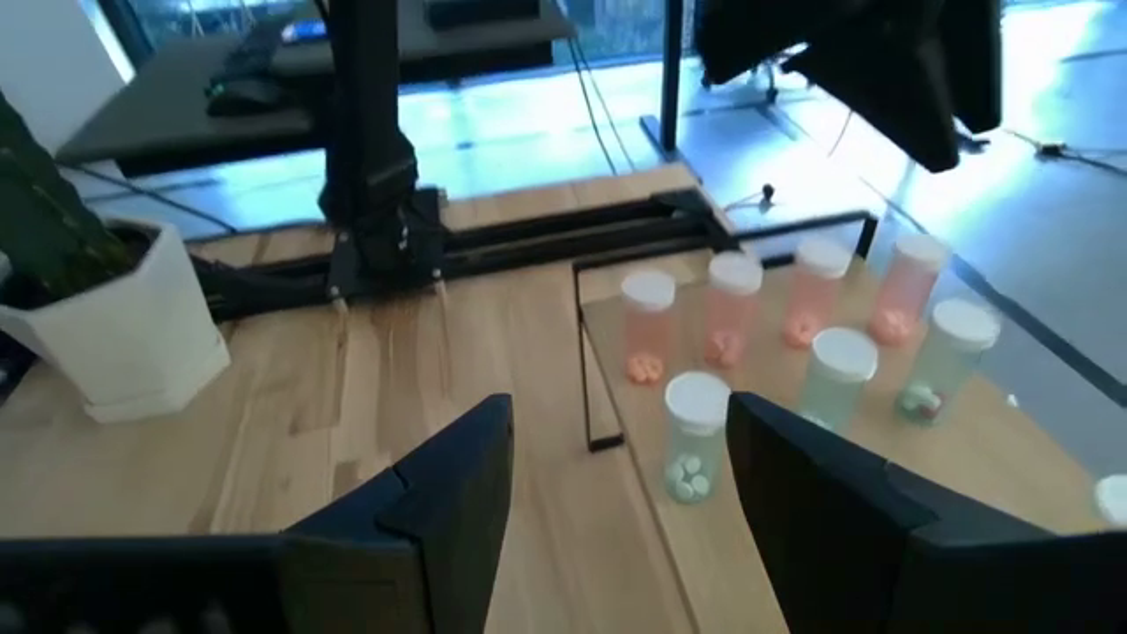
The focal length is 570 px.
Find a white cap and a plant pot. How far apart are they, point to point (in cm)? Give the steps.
White cap: at (842, 349), depth ≈ 24.2 cm
Plant pot: at (131, 340), depth ≈ 45.9 cm
Difference across the image ≈ 47.6 cm
Depth difference = 45.9 - 24.2 = 21.7 cm
Distance = sqrt(difference across the image^2 + depth difference^2) = sqrt(47.6^2 + 21.7^2) = 52.3 cm
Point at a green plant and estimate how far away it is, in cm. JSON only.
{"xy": [64, 252], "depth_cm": 42.8}
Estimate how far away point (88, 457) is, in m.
0.481
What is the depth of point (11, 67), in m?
2.611
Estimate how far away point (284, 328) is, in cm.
59.7
